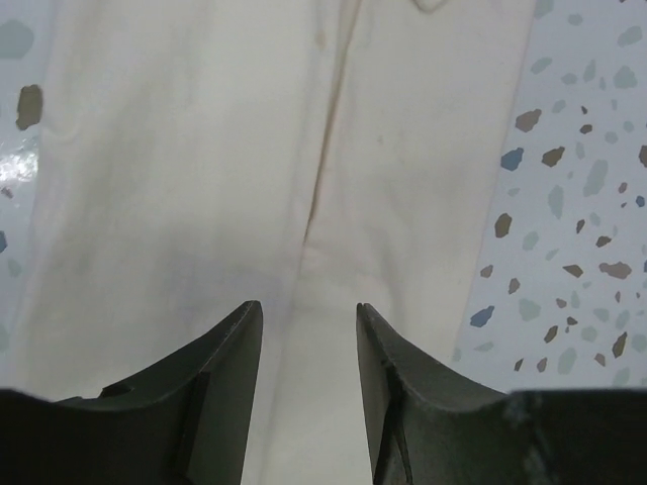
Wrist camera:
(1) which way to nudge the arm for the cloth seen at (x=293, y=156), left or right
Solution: Left.
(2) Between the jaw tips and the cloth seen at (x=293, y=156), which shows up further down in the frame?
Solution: The jaw tips.
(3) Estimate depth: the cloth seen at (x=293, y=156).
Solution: About 209 mm.
